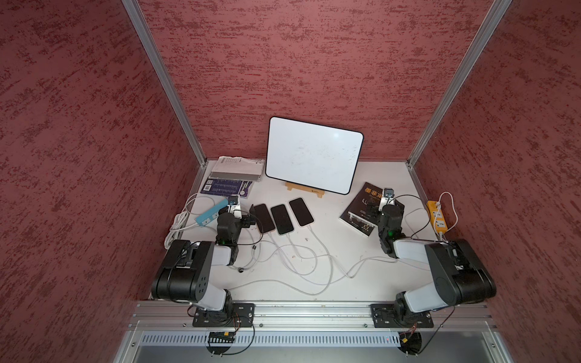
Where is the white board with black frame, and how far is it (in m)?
(322, 158), 0.983 m
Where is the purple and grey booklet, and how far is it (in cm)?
(231, 176), 111.3 cm
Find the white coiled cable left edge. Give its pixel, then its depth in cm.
(177, 226), 98.0 cm
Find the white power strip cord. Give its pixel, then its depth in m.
(438, 204), 1.016 m
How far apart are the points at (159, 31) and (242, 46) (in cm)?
29.5
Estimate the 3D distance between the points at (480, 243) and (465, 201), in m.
0.168
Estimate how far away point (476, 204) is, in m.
0.825
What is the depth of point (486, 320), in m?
0.746
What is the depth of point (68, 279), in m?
0.540
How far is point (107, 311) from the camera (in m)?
0.651
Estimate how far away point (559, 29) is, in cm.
57.0
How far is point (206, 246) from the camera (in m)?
0.501
